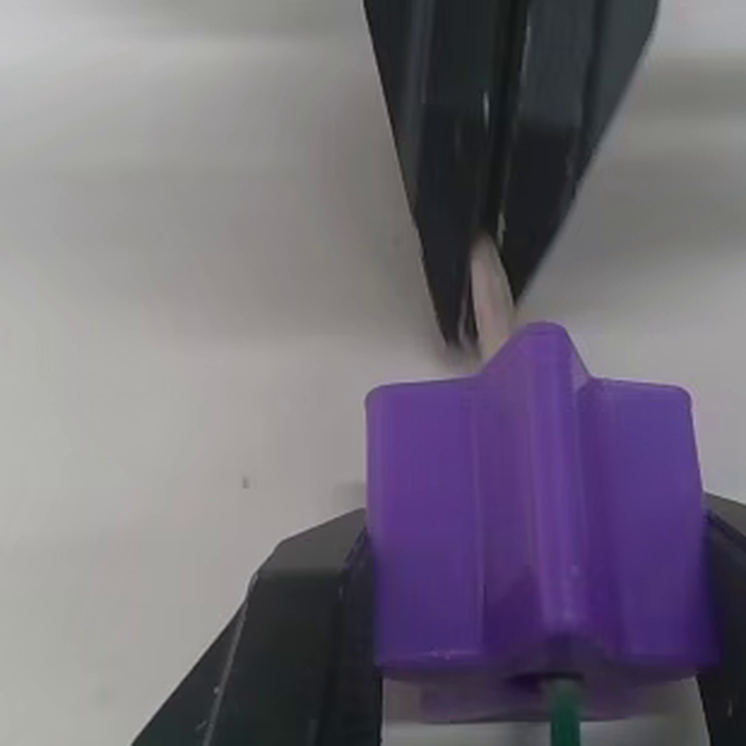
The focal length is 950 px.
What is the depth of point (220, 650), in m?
0.07
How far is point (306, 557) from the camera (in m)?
0.08
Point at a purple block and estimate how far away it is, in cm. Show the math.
Location: (537, 516)
Opposite edges: (522, 331), (546, 674)
Size in pixels = sqrt((546 - 522)^2 + (674 - 331)^2) = 344 px
True size: about 3.1 cm
Depth = focal length * true size / size in pixels = 950 * 3.1 / 344 = 8.6 cm
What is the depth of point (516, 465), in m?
0.08
